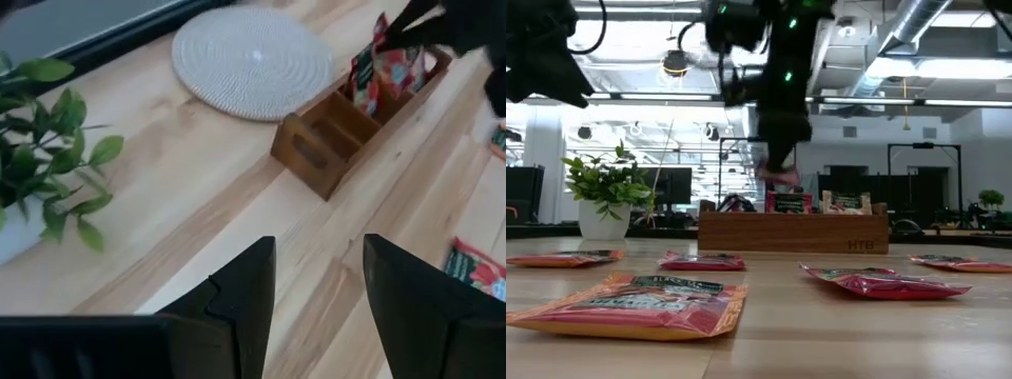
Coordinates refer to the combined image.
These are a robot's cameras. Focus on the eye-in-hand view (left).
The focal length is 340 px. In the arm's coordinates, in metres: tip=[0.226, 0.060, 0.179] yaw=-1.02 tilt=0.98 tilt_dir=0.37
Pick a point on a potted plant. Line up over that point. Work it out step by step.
Potted plant: pixel (15, 158)
Spot straight below the gripper: (239, 353)
Error right in the picture ≈ -0.156 m
Error up in the picture ≈ 0.085 m
Picture right, in the arm's axes = (cos(yaw), sin(yaw)) = (cos(-1.02), sin(-1.02)) = (0.523, -0.852)
Picture up, in the arm's axes = (-sin(yaw), cos(yaw)) = (0.852, 0.523)
Move = error right × picture right + error up × picture up = -0.156 × (0.523, -0.852) + 0.085 × (0.852, 0.523) = (-0.009, 0.177) m
Target = tip + move = (0.226, 0.060) + (-0.009, 0.177) = (0.217, 0.237) m
Length of the move = √((-0.009)² + 0.177²) = 0.177 m
Lined up before moving (within 0.02 m)? 0.177 ≥ 0.02, so no
